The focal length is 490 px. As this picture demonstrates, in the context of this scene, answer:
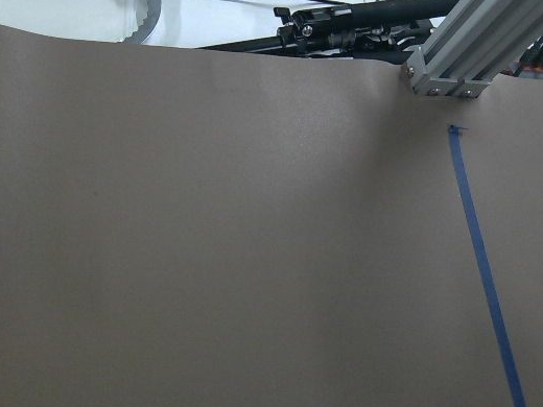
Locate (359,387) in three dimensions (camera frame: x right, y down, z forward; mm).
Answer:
(57, 118, 309)

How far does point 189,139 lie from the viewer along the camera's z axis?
0.343m

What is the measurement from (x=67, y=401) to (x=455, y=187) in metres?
0.311

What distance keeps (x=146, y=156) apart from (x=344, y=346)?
18.3 cm

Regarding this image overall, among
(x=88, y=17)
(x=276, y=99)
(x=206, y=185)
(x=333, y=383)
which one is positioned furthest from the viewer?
(x=88, y=17)

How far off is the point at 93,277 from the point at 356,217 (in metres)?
0.182

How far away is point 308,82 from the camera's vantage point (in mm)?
385

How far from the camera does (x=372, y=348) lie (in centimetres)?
32.1

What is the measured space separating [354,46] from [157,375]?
0.371 meters

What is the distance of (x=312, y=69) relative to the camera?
390mm

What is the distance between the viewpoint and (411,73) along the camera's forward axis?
1.312 feet

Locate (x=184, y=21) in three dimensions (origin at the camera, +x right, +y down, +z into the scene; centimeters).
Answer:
(-8.9, -18.6, 50.3)

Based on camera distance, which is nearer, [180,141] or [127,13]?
[180,141]

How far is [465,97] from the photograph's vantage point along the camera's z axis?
419 millimetres

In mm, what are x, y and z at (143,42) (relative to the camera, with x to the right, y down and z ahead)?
(-122, -154, 472)

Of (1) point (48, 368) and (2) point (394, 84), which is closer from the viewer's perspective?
(1) point (48, 368)

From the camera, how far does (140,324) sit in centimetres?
29.3

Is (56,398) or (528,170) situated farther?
(528,170)

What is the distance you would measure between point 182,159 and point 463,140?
235 millimetres

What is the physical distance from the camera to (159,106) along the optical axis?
34.5 cm

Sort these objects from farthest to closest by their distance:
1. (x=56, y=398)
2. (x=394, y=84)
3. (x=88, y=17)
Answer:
(x=88, y=17) > (x=394, y=84) > (x=56, y=398)

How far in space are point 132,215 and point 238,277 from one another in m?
0.079

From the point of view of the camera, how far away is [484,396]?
12.90 inches
